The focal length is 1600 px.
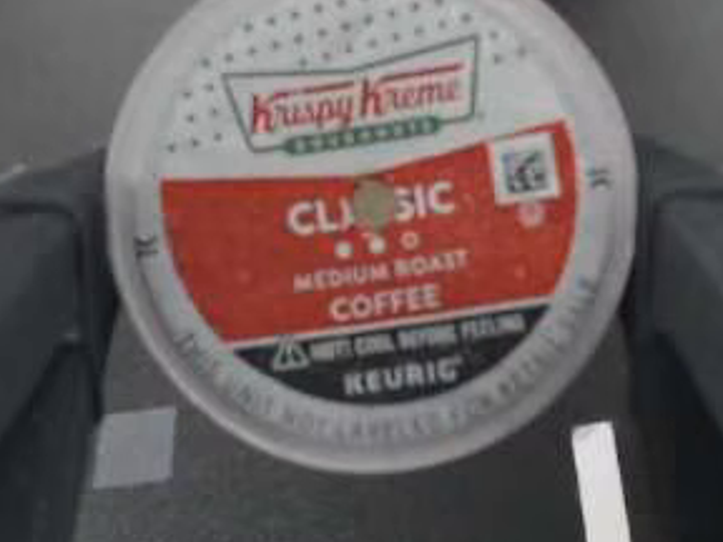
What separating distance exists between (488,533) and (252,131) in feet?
0.789

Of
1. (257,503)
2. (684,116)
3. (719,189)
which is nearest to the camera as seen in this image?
(719,189)

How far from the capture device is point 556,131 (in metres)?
0.112

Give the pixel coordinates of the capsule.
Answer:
[372,201]

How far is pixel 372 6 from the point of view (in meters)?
0.112

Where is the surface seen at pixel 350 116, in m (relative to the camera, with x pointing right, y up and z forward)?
(-0.001, 0.011, 0.113)

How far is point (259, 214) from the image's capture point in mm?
114

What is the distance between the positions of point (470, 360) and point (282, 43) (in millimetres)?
26

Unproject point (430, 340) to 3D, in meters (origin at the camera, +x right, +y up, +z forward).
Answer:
(0.005, -0.005, 0.115)

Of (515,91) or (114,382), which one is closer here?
(515,91)

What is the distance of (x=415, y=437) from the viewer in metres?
0.116

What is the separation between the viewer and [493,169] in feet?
0.370

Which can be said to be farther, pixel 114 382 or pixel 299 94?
pixel 114 382

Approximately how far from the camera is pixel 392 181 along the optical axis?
113 mm

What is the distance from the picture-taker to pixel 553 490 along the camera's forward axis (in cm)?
34.7

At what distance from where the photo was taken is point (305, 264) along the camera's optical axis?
4.50 inches

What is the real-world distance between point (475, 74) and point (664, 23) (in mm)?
347
